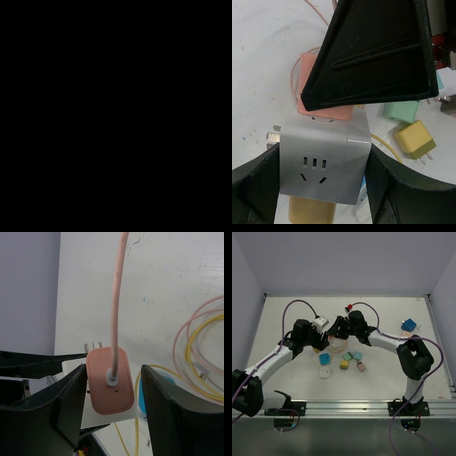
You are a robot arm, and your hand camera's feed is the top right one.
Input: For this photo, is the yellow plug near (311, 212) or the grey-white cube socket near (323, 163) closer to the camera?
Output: The grey-white cube socket
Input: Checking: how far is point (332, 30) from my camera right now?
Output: 9.1 cm
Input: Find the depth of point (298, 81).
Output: 27.0 cm
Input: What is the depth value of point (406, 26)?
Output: 8.1 cm
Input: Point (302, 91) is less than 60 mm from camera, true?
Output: No
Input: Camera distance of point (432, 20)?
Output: 9.7 cm
